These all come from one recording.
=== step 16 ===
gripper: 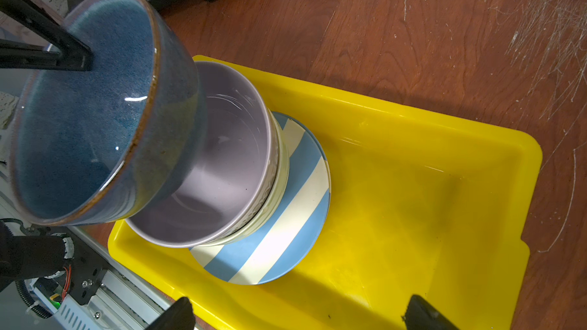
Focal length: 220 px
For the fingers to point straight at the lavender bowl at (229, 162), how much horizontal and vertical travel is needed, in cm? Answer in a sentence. In the wrist camera view, aligning the jaws with the lavender bowl at (229, 162) takes a move of 7.1 centimeters left and 0.2 centimeters up.
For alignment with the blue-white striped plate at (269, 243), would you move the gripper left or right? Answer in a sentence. For alignment with the blue-white striped plate at (269, 243), the direction of travel is left.
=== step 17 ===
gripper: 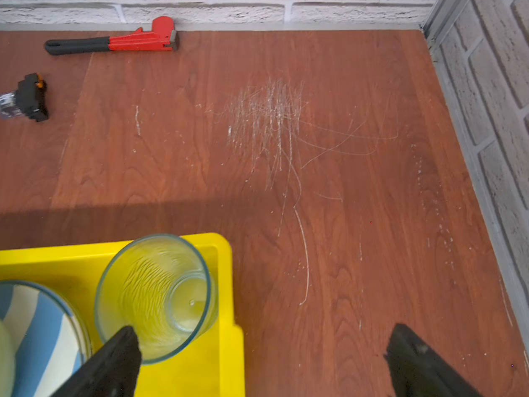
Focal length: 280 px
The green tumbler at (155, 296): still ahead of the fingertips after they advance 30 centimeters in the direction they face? No
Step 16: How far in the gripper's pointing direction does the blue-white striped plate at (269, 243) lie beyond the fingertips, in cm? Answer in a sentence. The axial distance from the jaws to the blue-white striped plate at (269, 243) is 14.0 centimeters.
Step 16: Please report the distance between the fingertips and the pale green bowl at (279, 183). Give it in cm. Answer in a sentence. Distance from the claw tips to the pale green bowl at (279, 183) is estimated at 12.1 centimeters.
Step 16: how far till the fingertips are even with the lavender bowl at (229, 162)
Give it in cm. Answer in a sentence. Counting only the direction the gripper points, the lavender bowl at (229, 162) is ahead of the jaw tips by 15.7 centimeters.
